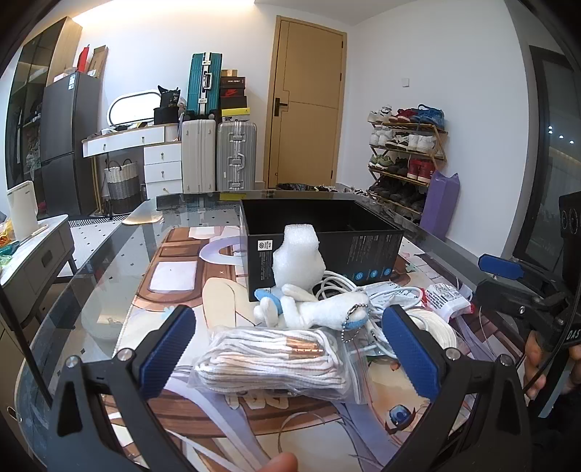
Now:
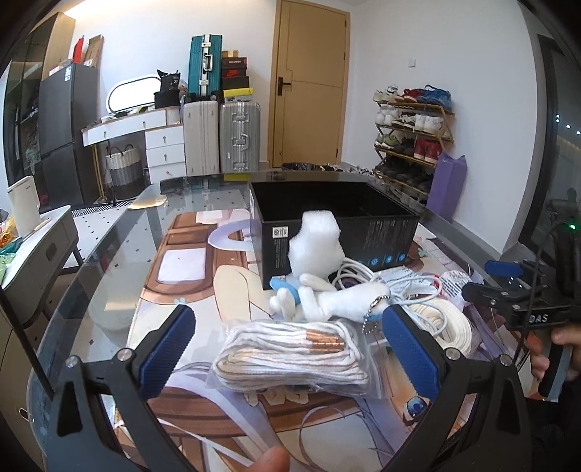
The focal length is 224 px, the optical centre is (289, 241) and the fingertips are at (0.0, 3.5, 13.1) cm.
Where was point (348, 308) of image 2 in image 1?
[327, 316]
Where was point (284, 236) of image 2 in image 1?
[268, 249]
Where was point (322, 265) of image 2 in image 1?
[304, 277]
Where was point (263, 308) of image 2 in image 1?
[248, 318]
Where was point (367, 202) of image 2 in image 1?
[354, 219]
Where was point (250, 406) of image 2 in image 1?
[230, 409]
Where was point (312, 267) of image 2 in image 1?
[294, 278]
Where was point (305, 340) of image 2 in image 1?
[285, 346]
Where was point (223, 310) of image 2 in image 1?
[210, 319]
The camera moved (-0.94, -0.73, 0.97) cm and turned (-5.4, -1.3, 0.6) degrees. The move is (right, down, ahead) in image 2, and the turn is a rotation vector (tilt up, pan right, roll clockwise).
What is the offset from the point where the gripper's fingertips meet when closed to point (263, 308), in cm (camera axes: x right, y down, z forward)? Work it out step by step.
Match in image 1: (248, 318)
Lens distortion: too large to triangulate
Depth ≈ 19.5 cm
Right of the camera ≈ -2.4 cm
Down from the camera ≈ 6.1 cm
From the fingertips = (right, down, depth) − fingertips = (-2.4, 6.1, 19.5) − (0.0, 3.5, 13.1) = (-2.4, 2.6, 6.4) cm
Would closing now pinch that exact spot? no
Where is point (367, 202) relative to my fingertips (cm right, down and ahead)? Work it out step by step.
Match in image 1: (354, 219)
Lens distortion: small
Without the rotation = (354, 219) rotated by (5.4, 1.3, -0.6) degrees = (360, 196)
Parallax in x = 360 − 367 = -7 px, too small to triangulate
Depth ≈ 31.4 cm
Right of the camera ≈ 11.5 cm
Down from the camera ≈ -5.8 cm
From the fingertips = (right, down, depth) − fingertips = (11.5, -5.8, 31.4) − (0.0, 3.5, 13.1) = (11.5, -9.3, 18.3) cm
Would closing now pinch that exact spot? no
